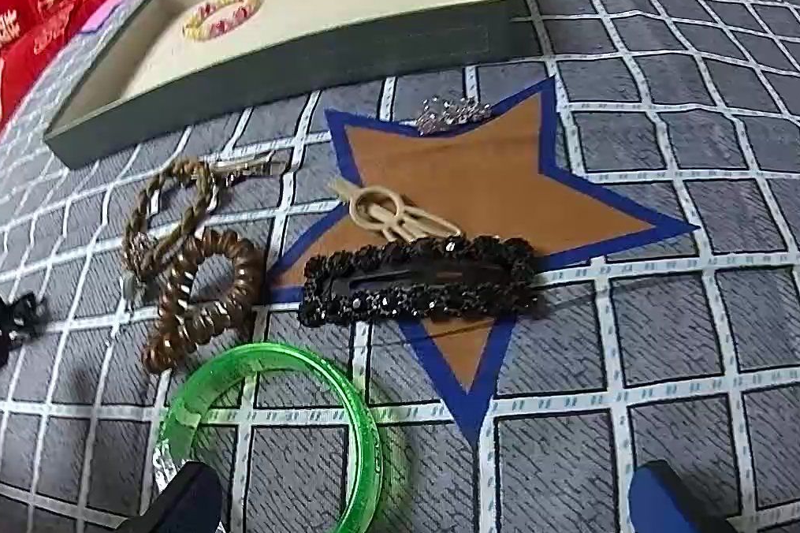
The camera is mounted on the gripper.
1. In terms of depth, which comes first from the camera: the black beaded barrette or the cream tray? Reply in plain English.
The closer one is the black beaded barrette.
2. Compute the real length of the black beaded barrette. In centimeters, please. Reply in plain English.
It comes to about 7.9 cm.
